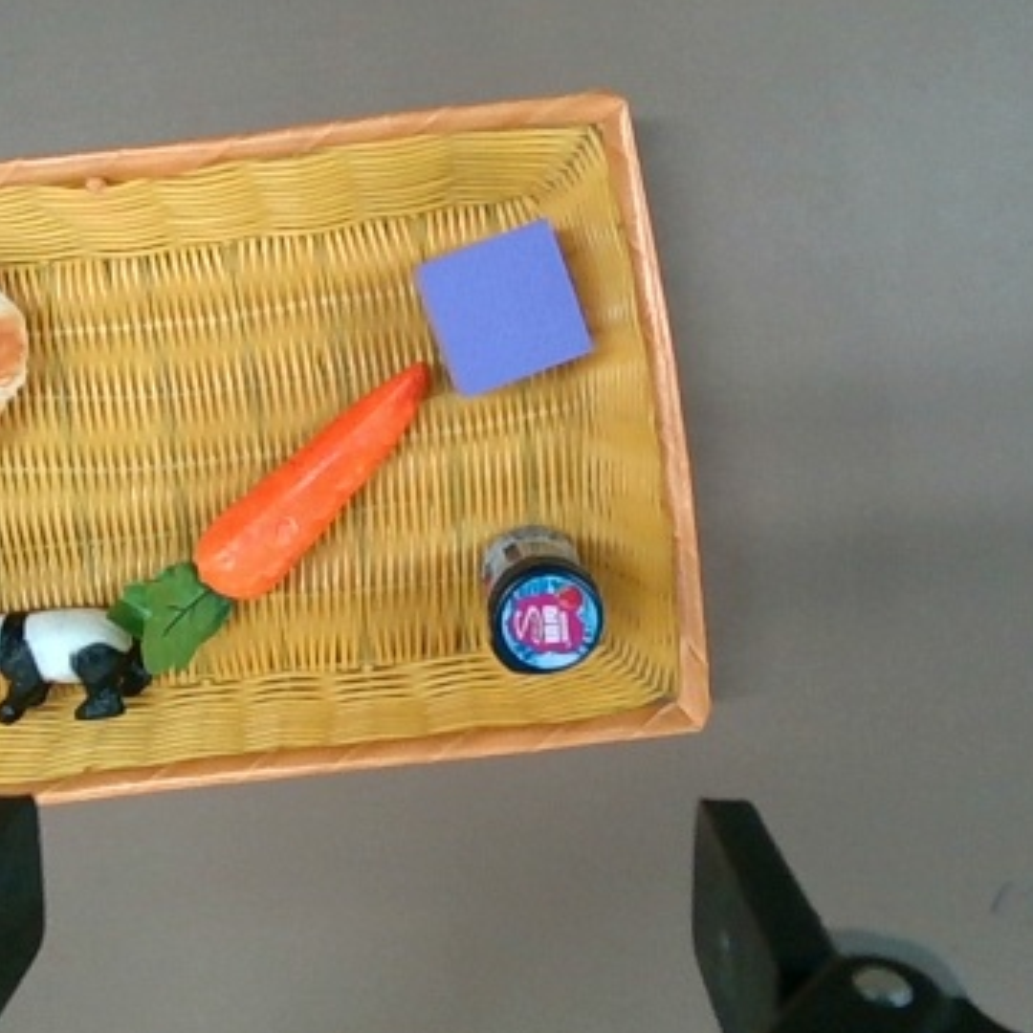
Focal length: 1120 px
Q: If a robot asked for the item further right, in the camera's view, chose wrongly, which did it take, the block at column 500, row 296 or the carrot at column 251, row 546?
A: the carrot
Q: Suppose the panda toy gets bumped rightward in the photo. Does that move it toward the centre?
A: yes
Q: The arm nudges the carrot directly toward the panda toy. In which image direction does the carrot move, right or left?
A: left
